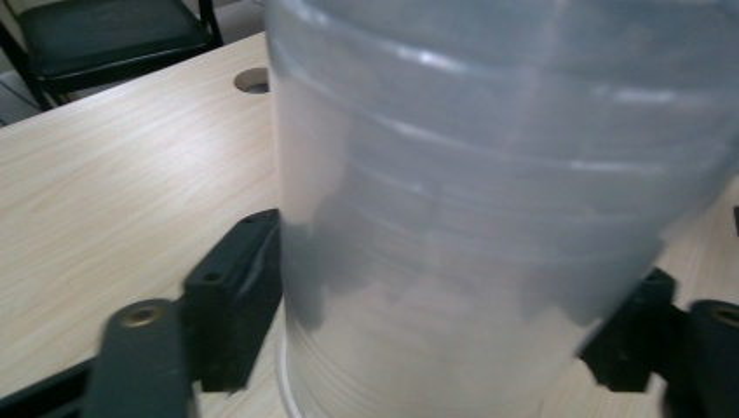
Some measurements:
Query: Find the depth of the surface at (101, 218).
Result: 24 centimeters
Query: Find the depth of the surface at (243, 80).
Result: 36 centimeters
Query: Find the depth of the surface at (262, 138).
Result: 31 centimeters
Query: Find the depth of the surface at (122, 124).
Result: 31 centimeters
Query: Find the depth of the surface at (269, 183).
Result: 27 centimeters
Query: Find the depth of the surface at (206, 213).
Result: 25 centimeters
